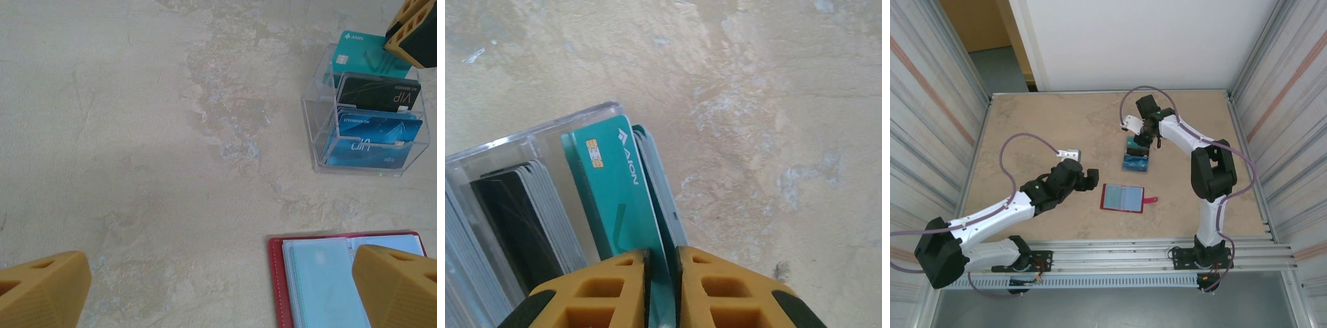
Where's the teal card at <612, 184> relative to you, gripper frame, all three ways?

0.7 inches to the left; 0.9 inches up; 0.5 inches forward.

